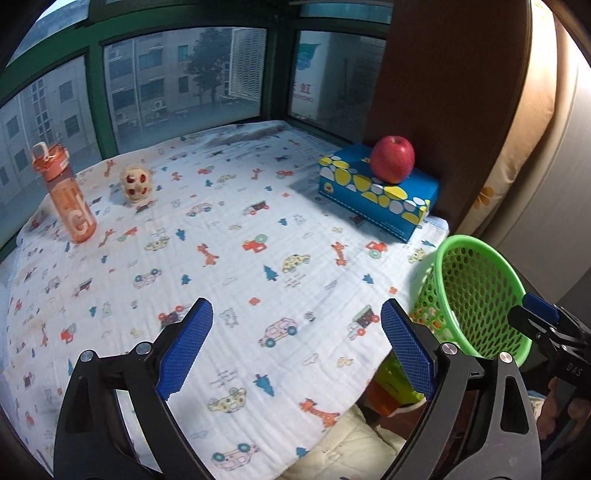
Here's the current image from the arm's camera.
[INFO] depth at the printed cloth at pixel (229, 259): 13.7 in
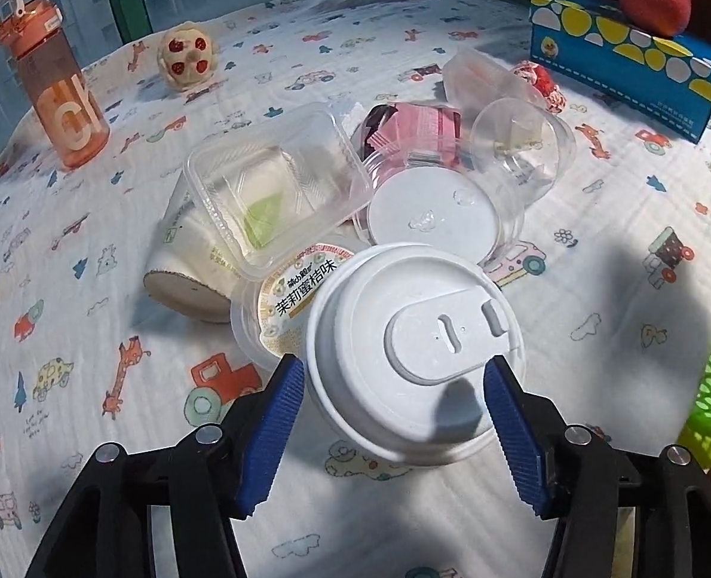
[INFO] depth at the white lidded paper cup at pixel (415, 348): 4.7 in
